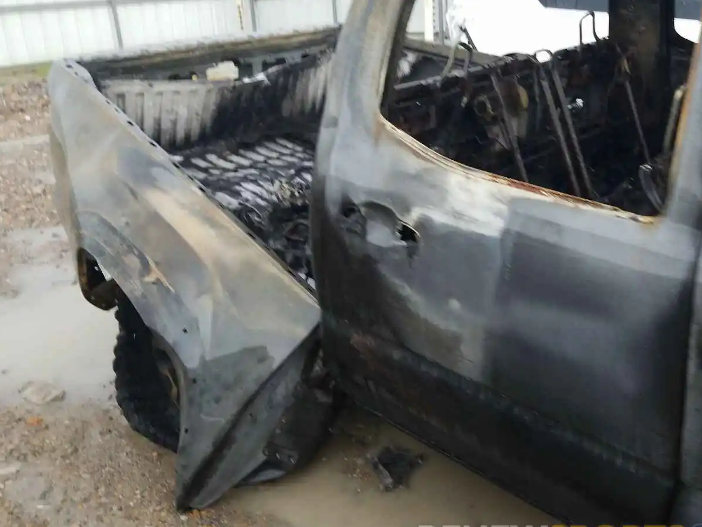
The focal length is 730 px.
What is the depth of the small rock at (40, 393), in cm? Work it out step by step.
Opposite edges: (20, 393), (65, 393)
Actual span: about 19.0 cm
Span in pixels = 65 - 20 = 45 px
Depth = focal length * actual span / span in pixels = 730 * 19.0 / 45 = 308.2 cm
